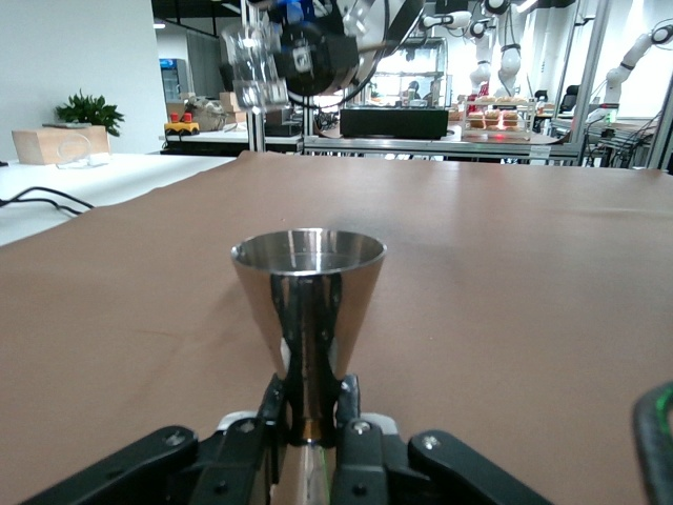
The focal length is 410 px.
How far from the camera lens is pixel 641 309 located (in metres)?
0.38

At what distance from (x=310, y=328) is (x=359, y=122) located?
6.165 feet

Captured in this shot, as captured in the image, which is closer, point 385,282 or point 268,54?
point 268,54

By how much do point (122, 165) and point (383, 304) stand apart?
3.499 feet

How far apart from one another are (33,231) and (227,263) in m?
0.34

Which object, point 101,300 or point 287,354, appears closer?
point 287,354

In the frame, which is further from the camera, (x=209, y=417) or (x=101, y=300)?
(x=101, y=300)

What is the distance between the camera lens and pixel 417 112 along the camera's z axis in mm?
1845

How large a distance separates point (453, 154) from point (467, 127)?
13.74 inches

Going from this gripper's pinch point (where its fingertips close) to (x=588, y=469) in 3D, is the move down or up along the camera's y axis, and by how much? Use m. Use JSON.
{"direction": "down", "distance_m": 0.052}

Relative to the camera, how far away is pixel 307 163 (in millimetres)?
1160

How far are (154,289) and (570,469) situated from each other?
0.38 metres

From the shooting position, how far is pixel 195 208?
2.304ft

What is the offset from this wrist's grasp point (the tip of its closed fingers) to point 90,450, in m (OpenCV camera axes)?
(-0.128, 0.045, 0.060)

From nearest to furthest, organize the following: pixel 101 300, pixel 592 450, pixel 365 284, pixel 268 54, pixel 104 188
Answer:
pixel 365 284 < pixel 592 450 < pixel 268 54 < pixel 101 300 < pixel 104 188

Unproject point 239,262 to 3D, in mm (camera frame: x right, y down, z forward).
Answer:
(-28, 2, 112)

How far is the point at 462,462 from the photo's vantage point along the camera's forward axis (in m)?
0.10

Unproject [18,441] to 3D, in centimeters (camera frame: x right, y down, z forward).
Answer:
(-18.3, 10.5, 23.1)

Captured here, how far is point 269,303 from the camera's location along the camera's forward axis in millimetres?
107

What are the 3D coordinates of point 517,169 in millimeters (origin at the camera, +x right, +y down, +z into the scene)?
(484, -236, 1102)

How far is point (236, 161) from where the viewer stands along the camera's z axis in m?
1.18

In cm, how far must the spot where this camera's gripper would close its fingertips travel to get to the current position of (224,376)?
14.3

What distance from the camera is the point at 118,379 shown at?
0.28 meters

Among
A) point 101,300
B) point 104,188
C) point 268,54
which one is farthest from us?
point 104,188

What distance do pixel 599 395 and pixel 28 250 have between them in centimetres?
61.9

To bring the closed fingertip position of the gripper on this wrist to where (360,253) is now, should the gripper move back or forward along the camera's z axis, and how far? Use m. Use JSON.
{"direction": "back", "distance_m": 0.032}

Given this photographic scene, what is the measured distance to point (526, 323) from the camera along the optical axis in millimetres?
356
